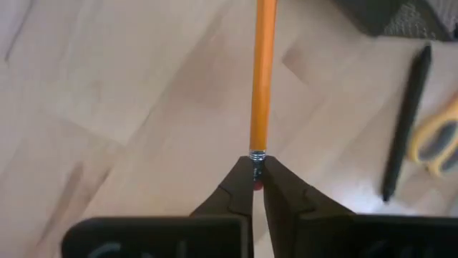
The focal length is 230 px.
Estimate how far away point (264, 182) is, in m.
0.083
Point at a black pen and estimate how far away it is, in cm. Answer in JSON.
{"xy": [422, 61], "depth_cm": 16.7}
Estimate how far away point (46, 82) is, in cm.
11.5
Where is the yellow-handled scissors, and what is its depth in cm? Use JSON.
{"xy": [433, 150], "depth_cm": 21.3}
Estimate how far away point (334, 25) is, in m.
0.142
